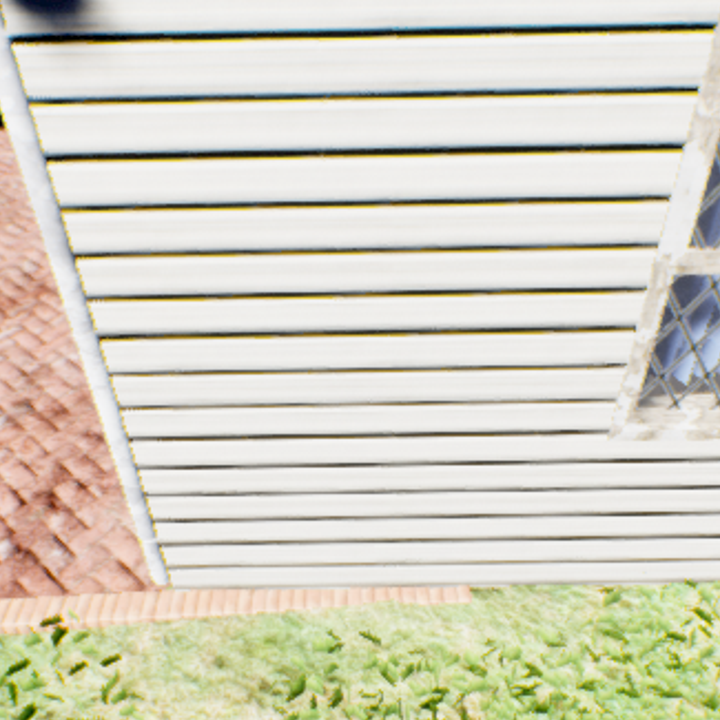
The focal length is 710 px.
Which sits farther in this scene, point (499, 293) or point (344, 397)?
point (344, 397)

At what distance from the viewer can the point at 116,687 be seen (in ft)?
10.00

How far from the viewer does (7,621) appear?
352 cm

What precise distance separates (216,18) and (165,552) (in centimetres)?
235

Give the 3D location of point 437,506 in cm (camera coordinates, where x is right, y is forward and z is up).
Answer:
(37, 329, -70)

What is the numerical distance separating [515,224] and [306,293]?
79 centimetres

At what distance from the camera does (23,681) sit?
3.12 meters

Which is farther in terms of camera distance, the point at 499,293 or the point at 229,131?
the point at 499,293

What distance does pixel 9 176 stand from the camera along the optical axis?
982cm

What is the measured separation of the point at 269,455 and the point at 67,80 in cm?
156

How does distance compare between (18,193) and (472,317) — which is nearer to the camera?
(472,317)

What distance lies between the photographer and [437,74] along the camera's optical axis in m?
2.34

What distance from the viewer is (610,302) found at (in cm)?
274

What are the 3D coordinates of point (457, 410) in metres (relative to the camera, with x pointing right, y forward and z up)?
(0.42, 3.00, -0.23)

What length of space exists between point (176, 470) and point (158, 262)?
996 mm

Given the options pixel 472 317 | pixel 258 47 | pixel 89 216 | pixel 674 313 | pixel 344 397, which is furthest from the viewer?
pixel 674 313

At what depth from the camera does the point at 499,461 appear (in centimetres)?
315

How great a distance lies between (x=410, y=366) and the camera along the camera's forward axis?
2889 mm

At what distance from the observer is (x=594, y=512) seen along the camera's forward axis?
3.31 m

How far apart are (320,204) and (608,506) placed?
76.2 inches

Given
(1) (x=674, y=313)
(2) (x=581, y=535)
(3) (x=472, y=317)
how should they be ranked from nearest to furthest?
(3) (x=472, y=317) < (1) (x=674, y=313) < (2) (x=581, y=535)

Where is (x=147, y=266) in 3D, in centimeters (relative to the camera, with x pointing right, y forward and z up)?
(-77, 267, 32)

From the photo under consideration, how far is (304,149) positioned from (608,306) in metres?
1.25
